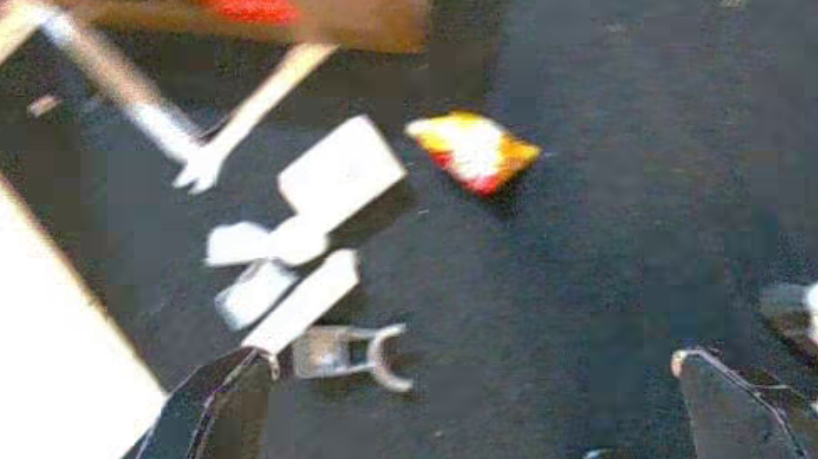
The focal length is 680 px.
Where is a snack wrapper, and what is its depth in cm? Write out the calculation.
Position in the image: (470, 151)
Edges: (419, 119), (517, 177)
Size in pixels = √((517 − 419)² + (177 − 119)²) = 114 px
Physical size ≈ 12.0 cm
Distance from the camera = focal length × physical size / size in pixels = 680 × 12.0 / 114 = 71.6 cm
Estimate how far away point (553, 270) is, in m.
0.693
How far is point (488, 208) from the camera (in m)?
0.712
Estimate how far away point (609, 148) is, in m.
0.702
